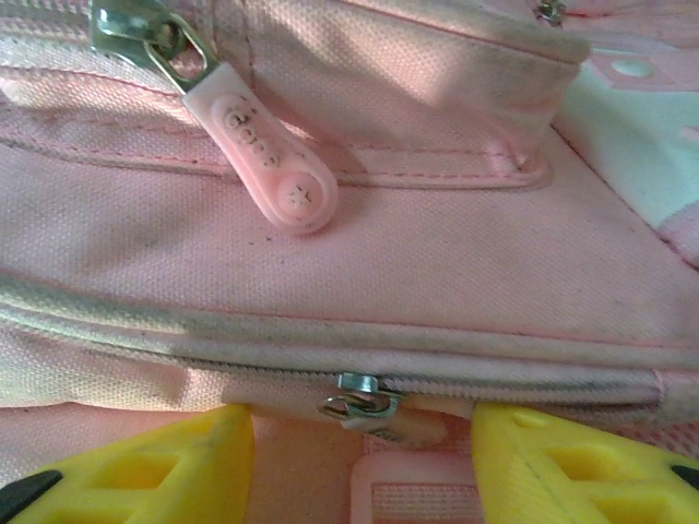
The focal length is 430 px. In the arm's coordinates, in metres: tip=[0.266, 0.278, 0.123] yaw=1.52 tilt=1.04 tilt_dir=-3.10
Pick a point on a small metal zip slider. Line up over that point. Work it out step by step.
Small metal zip slider: pixel (366, 399)
Going straight down, the gripper lands at: (358, 425)
Gap right in the picture ≈ 0.004 m
Gap up in the picture ≈ 0.001 m
Picture right, in the arm's axes = (cos(yaw), sin(yaw)) = (cos(1.52), sin(1.52)) = (0.051, 0.999)
Picture up, in the arm's axes = (-sin(yaw), cos(yaw)) = (-0.999, 0.051)
Move = gap right × picture right + gap up × picture up = 0.004 × (0.051, 0.999) + 0.001 × (-0.999, 0.051) = (-0.001, 0.004) m
New position = tip + move = (0.266, 0.278) + (-0.001, 0.004) = (0.265, 0.282) m
Length of the move = √((-0.001)² + 0.004²) = 0.004 m
Already lined up (within 0.02 m)? 0.004 < 0.02, so yes
